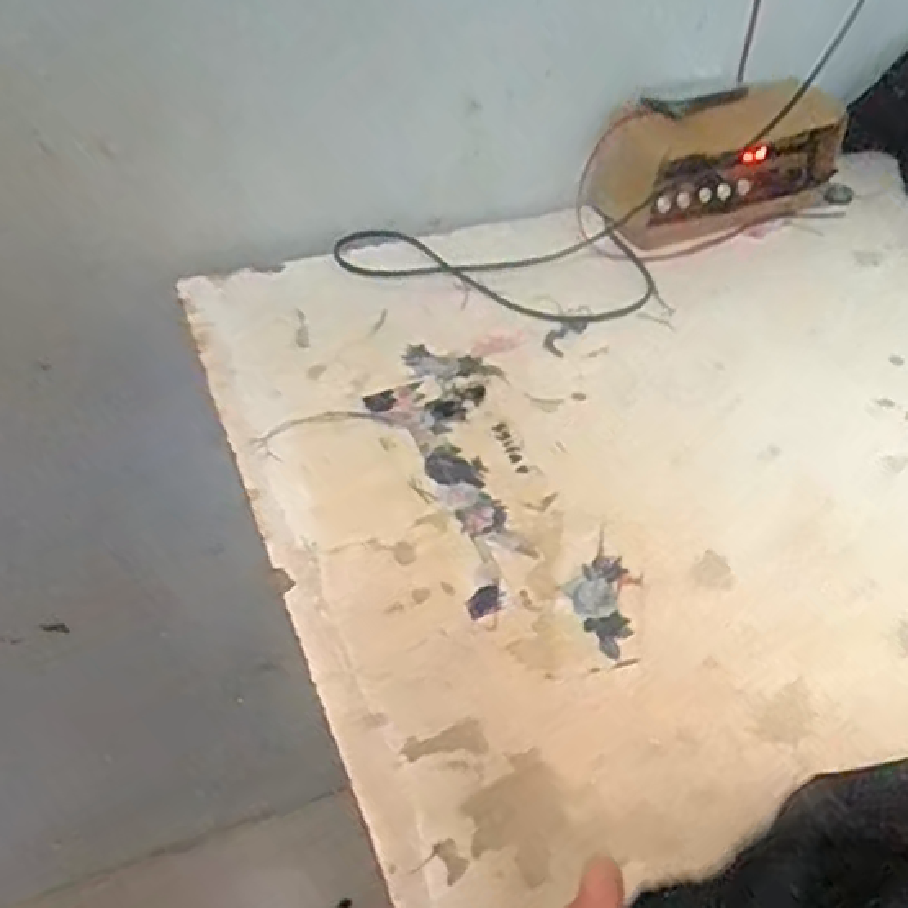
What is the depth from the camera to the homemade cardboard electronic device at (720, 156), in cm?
70.7
